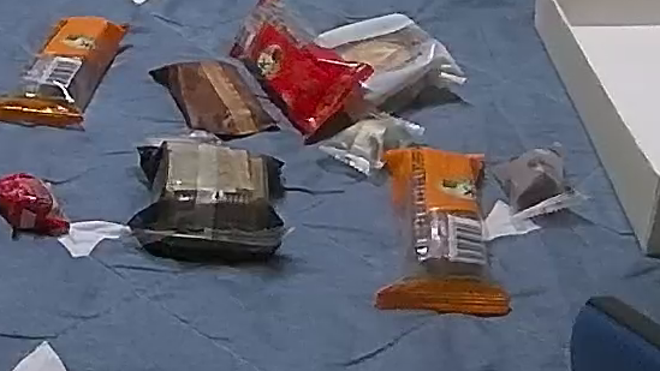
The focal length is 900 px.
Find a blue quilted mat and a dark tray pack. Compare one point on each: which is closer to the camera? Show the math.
Blue quilted mat: at (229, 370), depth ≈ 37.5 cm
Dark tray pack: at (210, 201), depth ≈ 44.1 cm
Depths: 37.5 < 44.1
Answer: blue quilted mat
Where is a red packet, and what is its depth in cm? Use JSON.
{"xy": [302, 59], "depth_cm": 58.2}
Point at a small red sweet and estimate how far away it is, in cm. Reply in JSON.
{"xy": [29, 204], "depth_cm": 44.8}
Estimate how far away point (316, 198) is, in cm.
50.3
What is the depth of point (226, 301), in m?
0.414
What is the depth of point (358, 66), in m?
0.562
